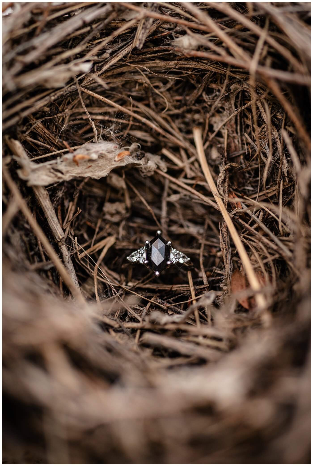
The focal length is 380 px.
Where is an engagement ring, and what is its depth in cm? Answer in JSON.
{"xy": [158, 255], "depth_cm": 10.9}
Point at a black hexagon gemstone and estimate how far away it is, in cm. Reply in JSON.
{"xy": [158, 253], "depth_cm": 10.9}
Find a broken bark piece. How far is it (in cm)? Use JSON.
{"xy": [79, 164], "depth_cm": 9.6}
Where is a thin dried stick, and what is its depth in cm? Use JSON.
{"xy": [228, 219], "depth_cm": 10.0}
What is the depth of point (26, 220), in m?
0.09
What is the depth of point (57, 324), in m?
0.07
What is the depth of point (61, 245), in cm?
10.2
